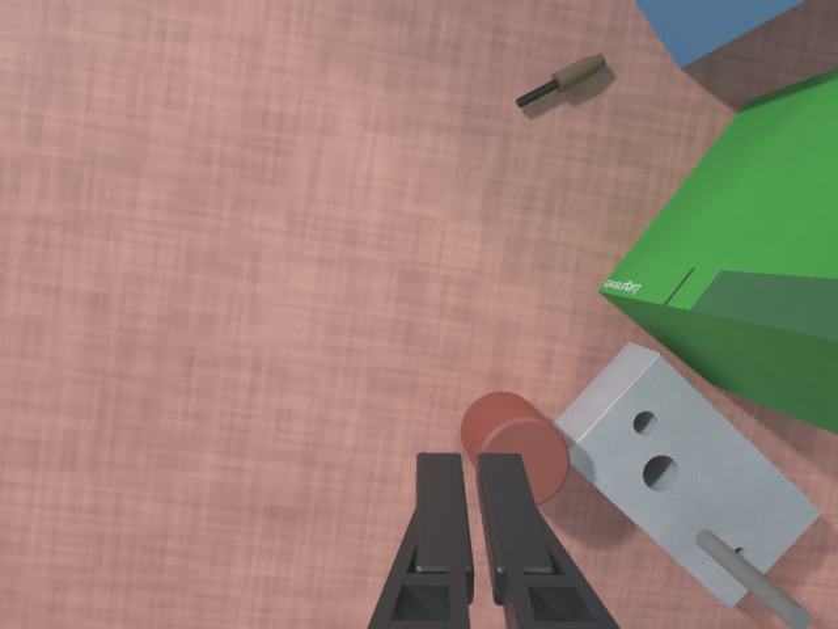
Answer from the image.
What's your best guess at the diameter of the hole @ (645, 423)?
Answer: 1.0 centimetres
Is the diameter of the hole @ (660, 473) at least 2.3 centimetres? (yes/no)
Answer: no
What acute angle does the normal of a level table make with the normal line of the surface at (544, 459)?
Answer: 0°
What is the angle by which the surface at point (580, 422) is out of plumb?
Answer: 0°
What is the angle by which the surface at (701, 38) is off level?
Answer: 90°
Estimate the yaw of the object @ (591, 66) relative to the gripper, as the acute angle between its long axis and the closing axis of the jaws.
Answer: 28°
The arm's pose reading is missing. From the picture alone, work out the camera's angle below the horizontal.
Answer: 82°
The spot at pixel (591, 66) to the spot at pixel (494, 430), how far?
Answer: 14.7 centimetres
